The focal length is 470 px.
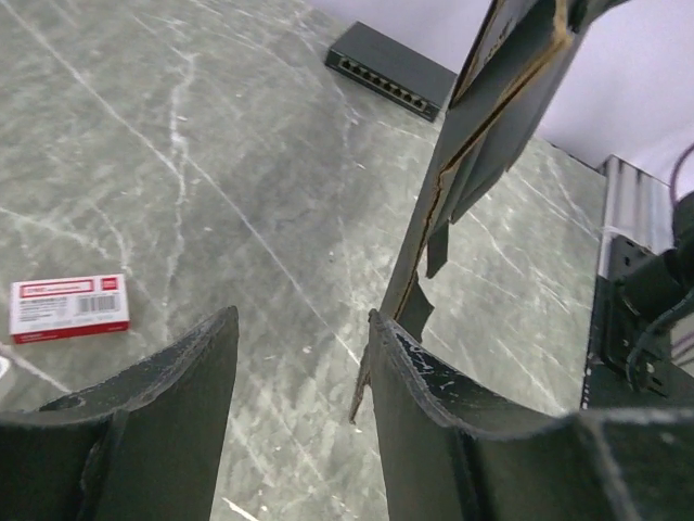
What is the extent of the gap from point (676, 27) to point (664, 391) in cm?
43.4

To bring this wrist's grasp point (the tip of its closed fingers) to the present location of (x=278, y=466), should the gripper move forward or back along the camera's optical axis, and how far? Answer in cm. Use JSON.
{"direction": "forward", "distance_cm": 14.8}

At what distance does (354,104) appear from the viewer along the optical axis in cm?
56.6

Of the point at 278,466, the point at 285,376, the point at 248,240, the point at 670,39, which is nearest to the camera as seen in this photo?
the point at 278,466

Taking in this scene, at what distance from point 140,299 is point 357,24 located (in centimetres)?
49.6

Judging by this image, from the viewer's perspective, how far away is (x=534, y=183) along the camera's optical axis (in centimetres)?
59.3

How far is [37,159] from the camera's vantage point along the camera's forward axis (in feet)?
1.211

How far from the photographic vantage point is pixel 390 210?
47.5 centimetres

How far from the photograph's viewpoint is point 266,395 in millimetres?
321

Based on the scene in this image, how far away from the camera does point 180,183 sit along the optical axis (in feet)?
1.325

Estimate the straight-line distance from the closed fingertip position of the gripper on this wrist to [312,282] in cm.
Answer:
24.2

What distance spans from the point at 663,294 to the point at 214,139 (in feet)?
1.501

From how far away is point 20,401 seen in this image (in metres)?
0.266

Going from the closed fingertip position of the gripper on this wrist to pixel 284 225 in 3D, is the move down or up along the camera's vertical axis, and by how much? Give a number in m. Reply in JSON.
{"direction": "up", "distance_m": 0.050}

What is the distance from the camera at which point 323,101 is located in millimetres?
549

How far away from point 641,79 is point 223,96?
1.768ft

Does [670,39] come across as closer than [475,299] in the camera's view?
No

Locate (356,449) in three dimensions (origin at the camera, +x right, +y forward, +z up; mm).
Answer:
(6, 320, -130)

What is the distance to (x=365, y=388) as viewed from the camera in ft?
1.147

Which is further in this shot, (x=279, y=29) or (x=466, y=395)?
(x=279, y=29)

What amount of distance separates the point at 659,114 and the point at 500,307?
0.422m

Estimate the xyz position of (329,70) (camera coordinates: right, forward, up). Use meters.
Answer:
(-0.023, 0.594, 0.241)

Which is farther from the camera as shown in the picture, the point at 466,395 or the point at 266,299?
the point at 266,299

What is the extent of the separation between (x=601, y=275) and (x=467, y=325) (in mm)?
208

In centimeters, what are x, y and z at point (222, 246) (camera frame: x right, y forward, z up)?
(-10.2, 38.0, 1.1)

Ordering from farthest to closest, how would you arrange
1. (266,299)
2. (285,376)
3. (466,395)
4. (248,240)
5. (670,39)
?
(670,39) → (248,240) → (266,299) → (285,376) → (466,395)

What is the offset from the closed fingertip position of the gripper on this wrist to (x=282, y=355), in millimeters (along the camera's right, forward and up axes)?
(-34, 194, -51)
